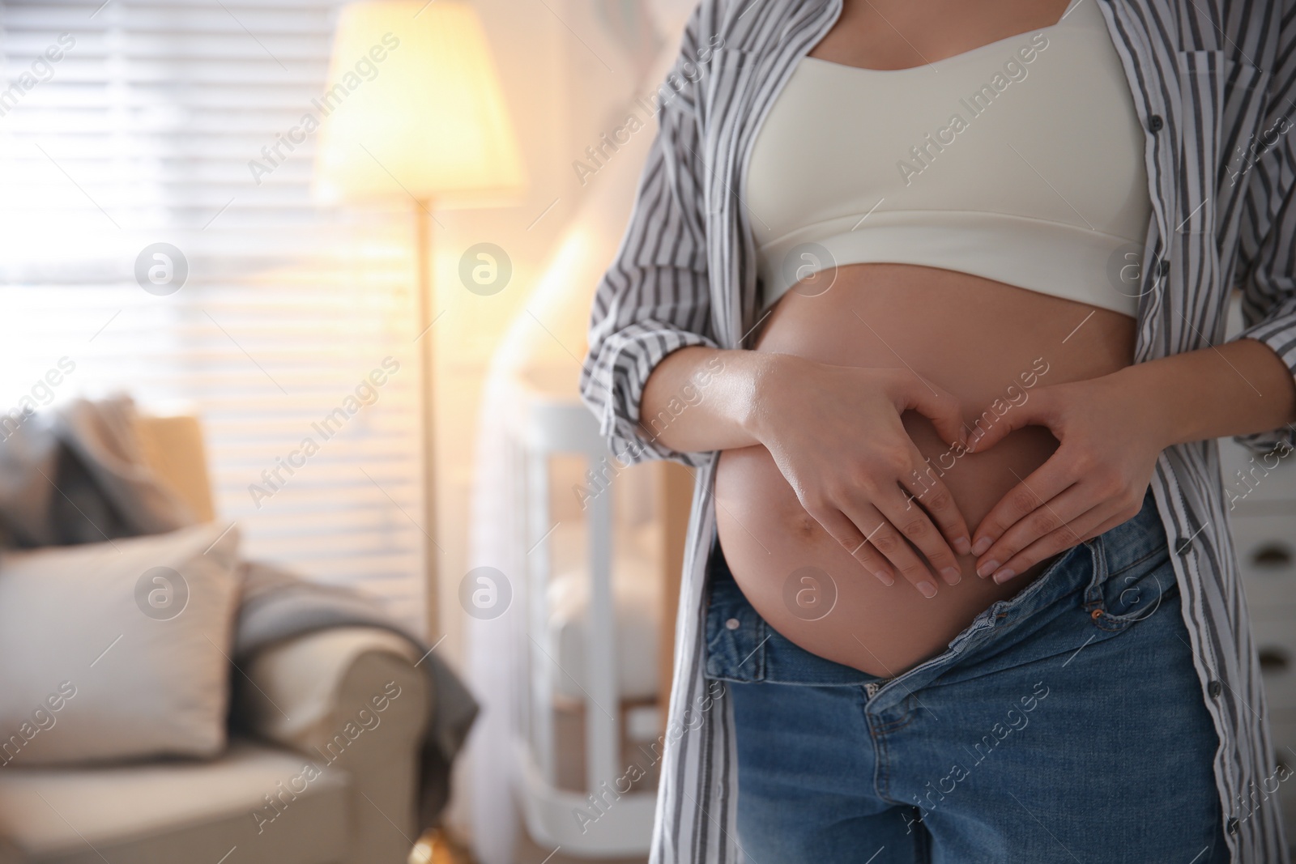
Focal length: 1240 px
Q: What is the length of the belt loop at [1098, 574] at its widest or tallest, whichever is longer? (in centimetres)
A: 5 cm
